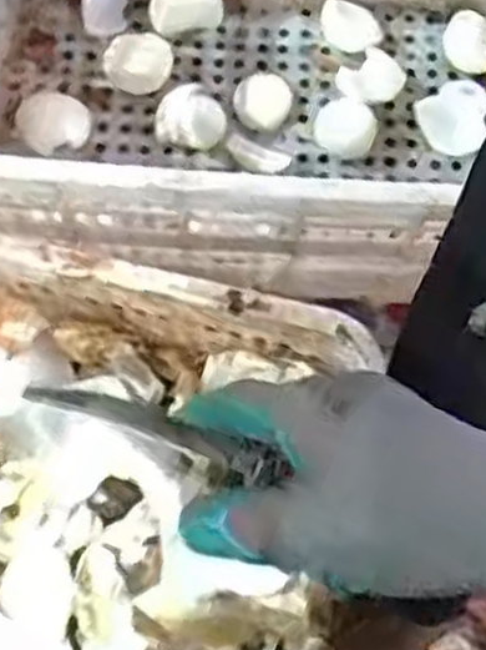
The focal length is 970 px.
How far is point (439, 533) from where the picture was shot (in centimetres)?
39.0

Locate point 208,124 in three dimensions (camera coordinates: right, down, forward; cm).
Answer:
(-3.3, -19.3, 91.9)

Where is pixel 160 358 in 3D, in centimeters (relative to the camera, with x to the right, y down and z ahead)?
(-5.7, 2.2, 68.0)

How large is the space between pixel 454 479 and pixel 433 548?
0.027 m

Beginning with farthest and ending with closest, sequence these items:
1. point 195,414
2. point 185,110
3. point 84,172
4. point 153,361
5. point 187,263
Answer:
point 185,110
point 187,263
point 153,361
point 84,172
point 195,414

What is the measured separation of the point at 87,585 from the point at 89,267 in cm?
19.2

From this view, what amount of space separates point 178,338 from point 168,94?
33.2 centimetres

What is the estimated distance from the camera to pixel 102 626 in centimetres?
60.3

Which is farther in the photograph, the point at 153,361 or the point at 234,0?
the point at 234,0

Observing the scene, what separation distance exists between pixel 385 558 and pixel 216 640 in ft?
0.354

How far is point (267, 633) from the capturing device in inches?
18.13

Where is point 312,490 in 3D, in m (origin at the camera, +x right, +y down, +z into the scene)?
(0.028, 0.066, 0.401)

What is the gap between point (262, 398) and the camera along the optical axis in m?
0.437

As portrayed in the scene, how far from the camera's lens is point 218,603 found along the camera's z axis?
0.479 meters

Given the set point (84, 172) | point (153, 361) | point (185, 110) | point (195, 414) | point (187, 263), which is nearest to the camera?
point (195, 414)

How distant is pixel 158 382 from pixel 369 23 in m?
0.471

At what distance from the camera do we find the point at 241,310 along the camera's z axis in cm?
59.4

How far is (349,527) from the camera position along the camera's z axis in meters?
0.396

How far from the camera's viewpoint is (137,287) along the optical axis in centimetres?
60.3

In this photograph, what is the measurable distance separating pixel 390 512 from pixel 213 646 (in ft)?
0.390

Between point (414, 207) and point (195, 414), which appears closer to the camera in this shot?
point (195, 414)

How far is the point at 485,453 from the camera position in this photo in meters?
0.398
